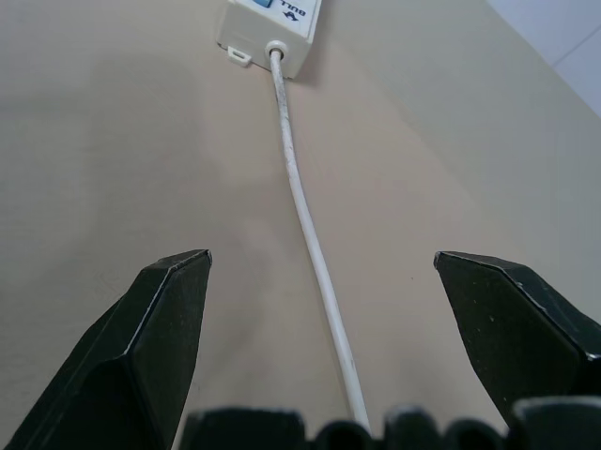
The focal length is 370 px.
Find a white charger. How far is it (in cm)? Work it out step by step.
Pixel: (257, 27)
Opposite edges: (221, 20), (312, 40)
Apparent size = √((312 − 221)² + (40 − 20)²) = 93 px
Actual size ≈ 5.5 cm
Distance from the camera = focal length × actual size / apparent size = 370 × 5.5 / 93 = 21.9 cm
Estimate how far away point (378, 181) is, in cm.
23.2
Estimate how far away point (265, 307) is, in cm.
15.6
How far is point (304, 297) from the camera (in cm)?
16.7
